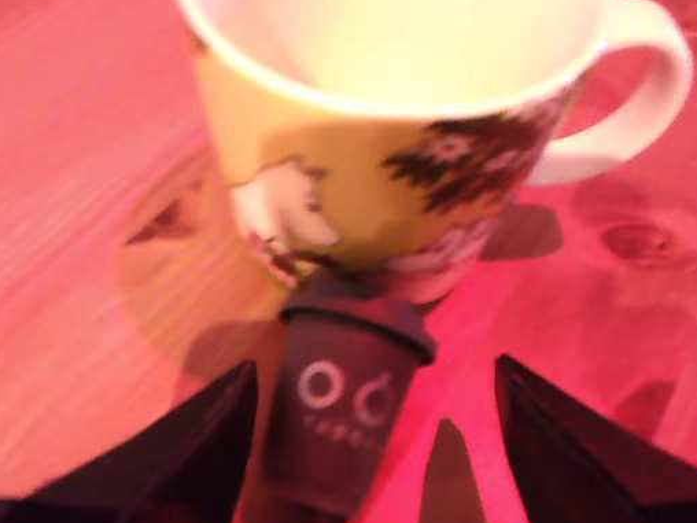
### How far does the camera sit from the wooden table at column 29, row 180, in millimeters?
approximately 183 mm

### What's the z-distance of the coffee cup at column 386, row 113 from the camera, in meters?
approximately 0.096 m

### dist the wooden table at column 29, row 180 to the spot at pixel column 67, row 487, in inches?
approximately 5.0 in

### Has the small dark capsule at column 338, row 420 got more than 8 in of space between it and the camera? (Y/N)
N

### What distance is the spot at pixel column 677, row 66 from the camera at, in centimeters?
approximately 13.5 cm

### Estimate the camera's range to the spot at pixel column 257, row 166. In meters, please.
approximately 0.121 m

